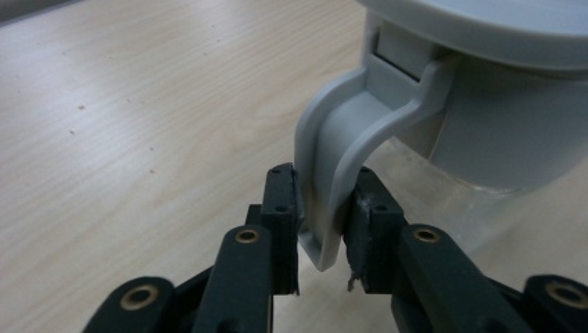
In camera coordinates, the spot at pixel (183, 70) has a depth of twenty-six centimetres.
The depth of the spot at pixel (236, 292) is five centimetres.
The camera sees the spot at pixel (444, 78) at a depth of seven centimetres.
The spot at pixel (444, 78) and the spot at pixel (501, 108) sit about three centimetres from each other.
